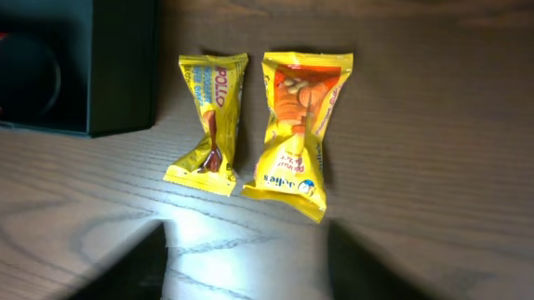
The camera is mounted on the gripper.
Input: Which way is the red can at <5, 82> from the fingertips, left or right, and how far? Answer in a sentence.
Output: Laterally, the red can at <5, 82> lies away from the gripper tips by 181 mm to the left.
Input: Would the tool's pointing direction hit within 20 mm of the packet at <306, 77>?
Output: No.
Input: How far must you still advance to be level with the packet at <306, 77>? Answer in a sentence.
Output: The approach depth from the fingertips to the packet at <306, 77> is about 139 mm.
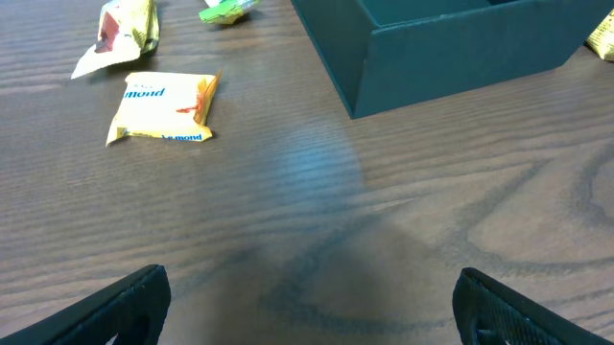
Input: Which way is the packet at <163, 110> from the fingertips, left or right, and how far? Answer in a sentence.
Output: Laterally, the packet at <163, 110> lies away from the gripper tips by 100 mm to the left.
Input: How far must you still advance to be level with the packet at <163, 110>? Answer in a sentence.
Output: The approach depth from the fingertips to the packet at <163, 110> is about 141 mm.
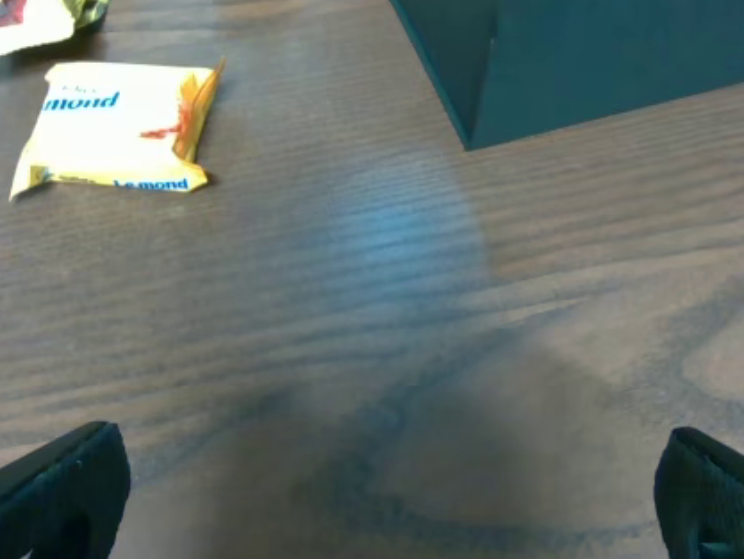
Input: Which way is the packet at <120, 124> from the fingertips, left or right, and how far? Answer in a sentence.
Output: Laterally, the packet at <120, 124> lies away from the gripper tips by 100 mm to the left.
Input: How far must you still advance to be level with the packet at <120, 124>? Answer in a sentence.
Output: The approach depth from the fingertips to the packet at <120, 124> is about 144 mm.
